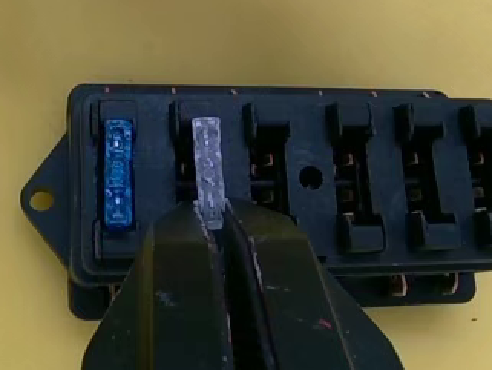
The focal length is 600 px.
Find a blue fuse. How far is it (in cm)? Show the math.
Location: (117, 175)
Opposite edges: (118, 118), (118, 231)
Span in the image = 231 - 118 = 113 px
Physical span: about 2.1 cm
Distance from the camera = focal length * physical span / span in the image = 600 * 2.1 / 113 = 11.2 cm
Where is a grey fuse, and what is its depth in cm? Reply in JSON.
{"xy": [207, 168], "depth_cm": 11.1}
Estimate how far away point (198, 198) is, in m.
0.108
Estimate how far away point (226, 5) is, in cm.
15.4
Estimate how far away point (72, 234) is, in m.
0.117
